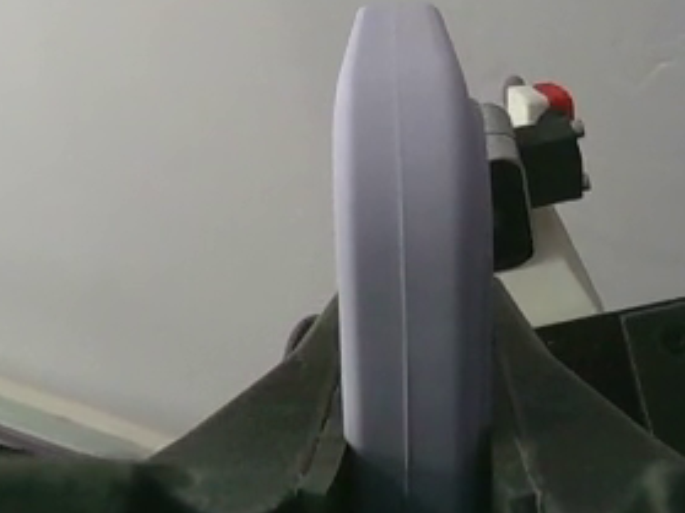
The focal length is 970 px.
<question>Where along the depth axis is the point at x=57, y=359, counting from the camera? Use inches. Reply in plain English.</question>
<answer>The estimated depth of the point at x=57, y=359 from the camera is 35.1 inches.</answer>
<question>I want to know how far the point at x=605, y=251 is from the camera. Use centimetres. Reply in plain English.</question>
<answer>Seen from the camera, the point at x=605, y=251 lies at a depth of 73.0 centimetres.</answer>
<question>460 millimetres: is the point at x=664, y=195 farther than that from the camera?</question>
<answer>Yes.</answer>
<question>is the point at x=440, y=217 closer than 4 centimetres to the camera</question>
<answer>No.</answer>
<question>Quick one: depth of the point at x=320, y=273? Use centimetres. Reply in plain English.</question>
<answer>Along the camera's viewing axis, the point at x=320, y=273 is 79.3 centimetres out.</answer>
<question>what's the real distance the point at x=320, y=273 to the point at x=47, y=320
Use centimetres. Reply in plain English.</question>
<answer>The distance separating the point at x=320, y=273 and the point at x=47, y=320 is roughly 25.5 centimetres.</answer>
